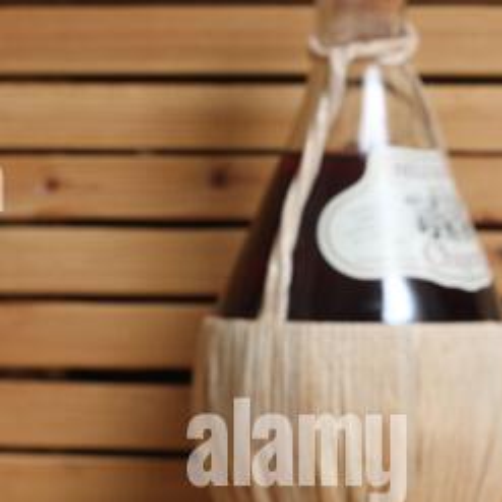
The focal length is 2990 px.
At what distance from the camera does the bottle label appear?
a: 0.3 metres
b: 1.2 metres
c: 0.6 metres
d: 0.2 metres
b
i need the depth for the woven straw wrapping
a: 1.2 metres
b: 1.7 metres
a
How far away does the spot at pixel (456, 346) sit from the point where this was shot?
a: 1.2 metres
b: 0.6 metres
a
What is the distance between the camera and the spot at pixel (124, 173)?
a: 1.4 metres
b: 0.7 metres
a
